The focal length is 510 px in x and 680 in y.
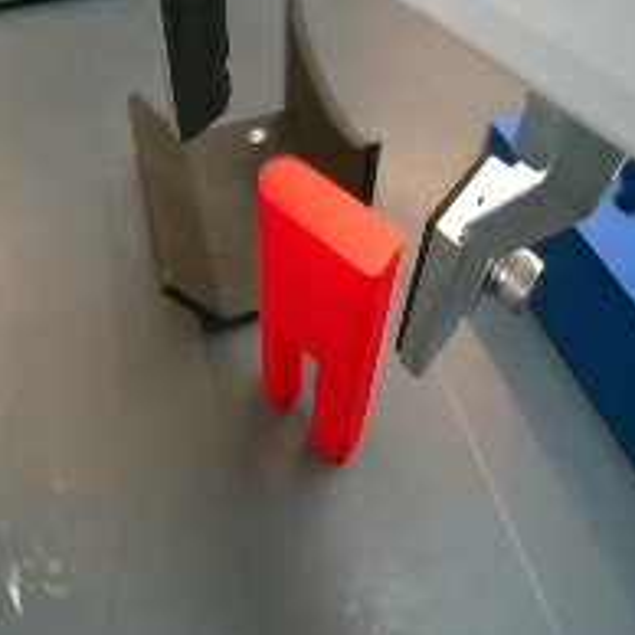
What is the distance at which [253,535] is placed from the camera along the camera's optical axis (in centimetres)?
21.9

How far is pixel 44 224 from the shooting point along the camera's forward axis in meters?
0.292

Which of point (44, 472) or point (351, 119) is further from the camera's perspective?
point (351, 119)

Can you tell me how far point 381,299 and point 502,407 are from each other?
118mm

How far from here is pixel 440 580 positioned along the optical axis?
21.7 cm

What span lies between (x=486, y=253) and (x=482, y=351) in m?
0.166

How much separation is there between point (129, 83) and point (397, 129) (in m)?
0.194

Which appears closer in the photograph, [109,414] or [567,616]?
[567,616]

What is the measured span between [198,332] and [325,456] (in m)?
0.083

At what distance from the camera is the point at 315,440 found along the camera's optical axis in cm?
23.8

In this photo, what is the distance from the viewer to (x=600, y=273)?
0.240 m

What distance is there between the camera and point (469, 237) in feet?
0.376

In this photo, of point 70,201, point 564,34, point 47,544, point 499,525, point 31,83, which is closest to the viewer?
point 564,34

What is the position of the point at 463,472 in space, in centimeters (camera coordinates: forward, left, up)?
(24.0, -6.6, -5.3)

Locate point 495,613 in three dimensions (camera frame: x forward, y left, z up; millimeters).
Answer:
(212, -72, -90)

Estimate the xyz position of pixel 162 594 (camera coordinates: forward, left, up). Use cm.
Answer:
(20.4, 6.4, -8.5)

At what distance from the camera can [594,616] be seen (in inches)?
8.46

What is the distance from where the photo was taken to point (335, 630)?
0.670 feet

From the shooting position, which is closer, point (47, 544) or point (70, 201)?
point (47, 544)

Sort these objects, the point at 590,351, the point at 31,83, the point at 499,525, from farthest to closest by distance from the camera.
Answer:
the point at 31,83, the point at 590,351, the point at 499,525

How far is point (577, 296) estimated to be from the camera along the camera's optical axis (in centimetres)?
25.6

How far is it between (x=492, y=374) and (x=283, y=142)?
0.540ft

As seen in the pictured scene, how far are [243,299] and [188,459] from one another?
7.0cm
